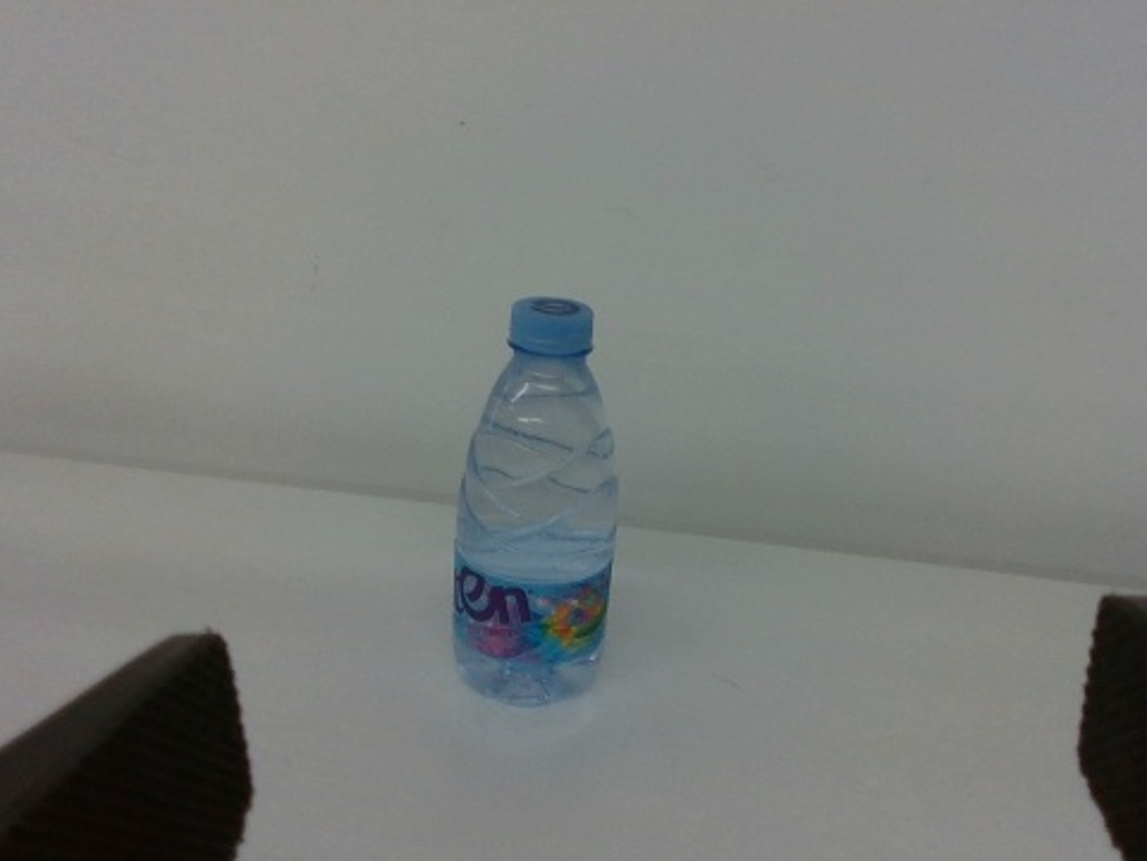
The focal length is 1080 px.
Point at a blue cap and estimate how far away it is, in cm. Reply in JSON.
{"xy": [548, 321], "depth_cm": 39.5}
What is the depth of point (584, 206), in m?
0.599
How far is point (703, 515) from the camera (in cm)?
66.6
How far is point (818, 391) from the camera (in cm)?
63.2
